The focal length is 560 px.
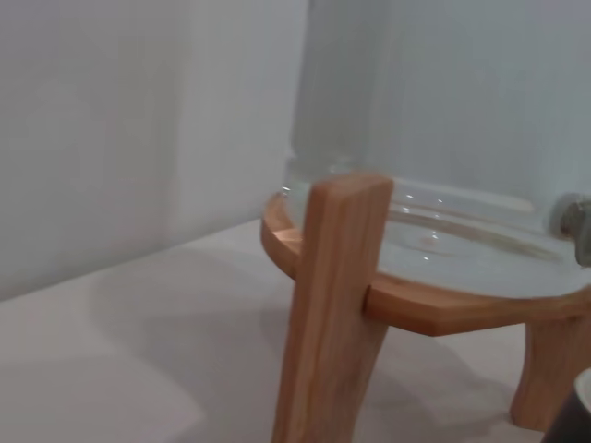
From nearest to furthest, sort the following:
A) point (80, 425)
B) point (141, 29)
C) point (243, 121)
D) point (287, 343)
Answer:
1. point (287, 343)
2. point (80, 425)
3. point (141, 29)
4. point (243, 121)

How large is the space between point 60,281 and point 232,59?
8.22 inches

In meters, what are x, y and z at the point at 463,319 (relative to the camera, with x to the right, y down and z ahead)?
(0.060, 0.033, 0.195)

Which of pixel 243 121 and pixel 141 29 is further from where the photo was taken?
pixel 243 121

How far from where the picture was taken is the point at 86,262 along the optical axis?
1.306 feet

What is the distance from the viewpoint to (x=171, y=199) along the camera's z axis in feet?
1.453

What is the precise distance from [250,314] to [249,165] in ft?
0.595

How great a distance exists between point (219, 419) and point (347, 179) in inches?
5.96

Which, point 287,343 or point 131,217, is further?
point 131,217

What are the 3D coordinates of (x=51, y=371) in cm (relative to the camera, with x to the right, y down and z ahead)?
(-12.0, 7.5, 28.6)

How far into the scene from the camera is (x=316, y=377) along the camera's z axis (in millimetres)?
189

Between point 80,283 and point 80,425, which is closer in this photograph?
point 80,425

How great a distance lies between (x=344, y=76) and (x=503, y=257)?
9.5 cm

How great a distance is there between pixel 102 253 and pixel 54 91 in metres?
0.123

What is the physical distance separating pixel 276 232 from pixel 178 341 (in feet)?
0.420

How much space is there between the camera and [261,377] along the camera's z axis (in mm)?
306

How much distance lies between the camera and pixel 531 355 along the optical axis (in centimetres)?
27.5

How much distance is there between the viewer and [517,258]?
0.728ft

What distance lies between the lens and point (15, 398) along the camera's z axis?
26.5 cm

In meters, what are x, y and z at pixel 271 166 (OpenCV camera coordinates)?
(-0.017, -0.055, 0.536)

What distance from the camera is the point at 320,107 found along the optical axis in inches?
9.08

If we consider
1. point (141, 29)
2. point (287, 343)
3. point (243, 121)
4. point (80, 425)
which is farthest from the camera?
point (243, 121)

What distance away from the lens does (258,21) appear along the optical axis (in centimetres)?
44.9
